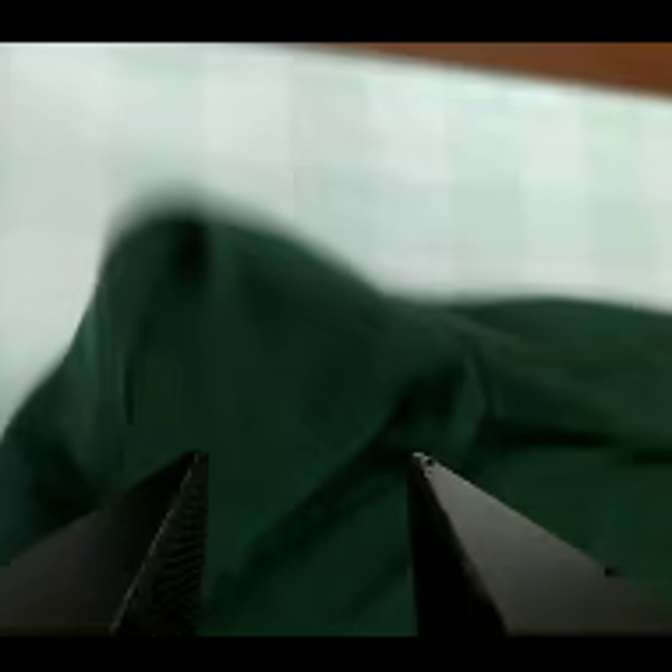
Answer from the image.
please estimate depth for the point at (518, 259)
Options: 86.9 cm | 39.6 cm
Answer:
39.6 cm
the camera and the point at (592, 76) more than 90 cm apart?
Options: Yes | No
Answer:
No
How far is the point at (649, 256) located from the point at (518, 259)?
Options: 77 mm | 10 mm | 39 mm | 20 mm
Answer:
77 mm
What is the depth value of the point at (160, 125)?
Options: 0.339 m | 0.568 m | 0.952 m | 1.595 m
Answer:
0.339 m
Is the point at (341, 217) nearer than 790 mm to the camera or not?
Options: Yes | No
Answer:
Yes
